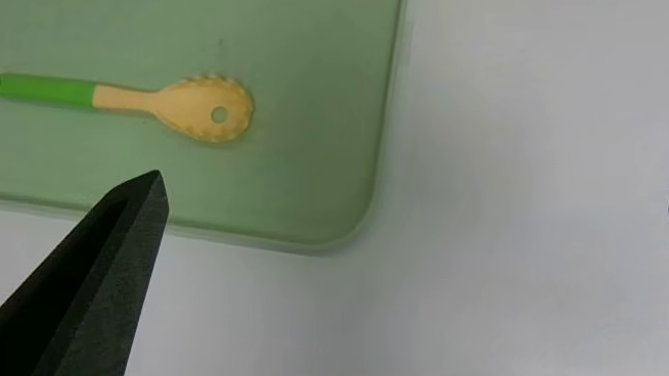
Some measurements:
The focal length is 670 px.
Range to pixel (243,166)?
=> 38.5 cm.
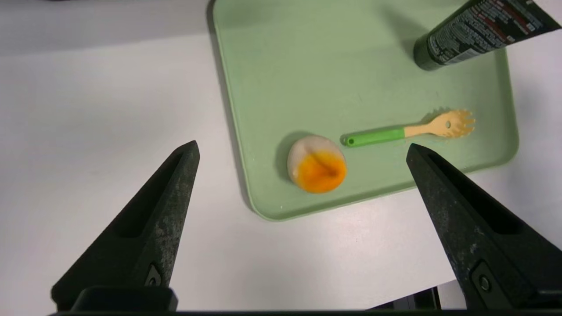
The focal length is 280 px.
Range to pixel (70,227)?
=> 28.8 cm.
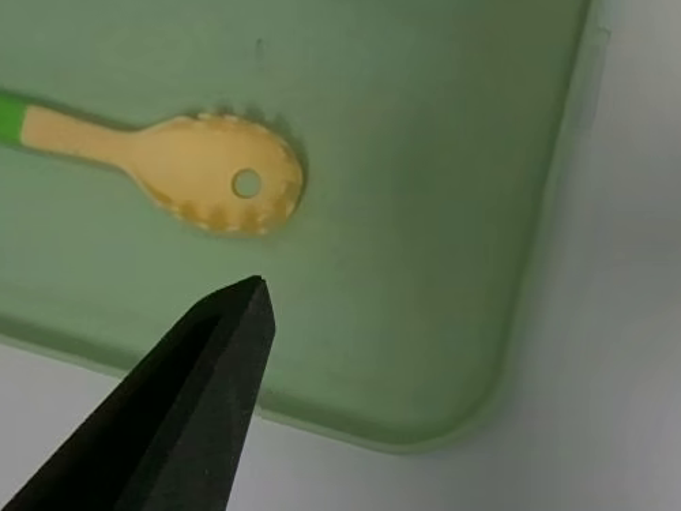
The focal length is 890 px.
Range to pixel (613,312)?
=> 26.0 cm.
